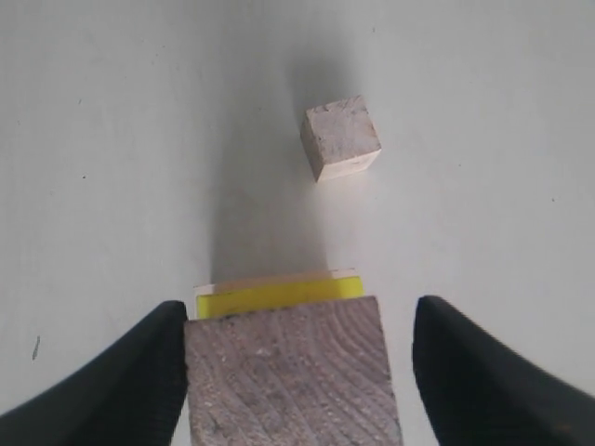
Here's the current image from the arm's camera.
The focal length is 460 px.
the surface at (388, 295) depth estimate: 30.8 centimeters
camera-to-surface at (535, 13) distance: 37.1 centimeters
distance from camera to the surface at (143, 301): 29.6 centimeters
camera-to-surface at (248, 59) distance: 34.3 centimeters
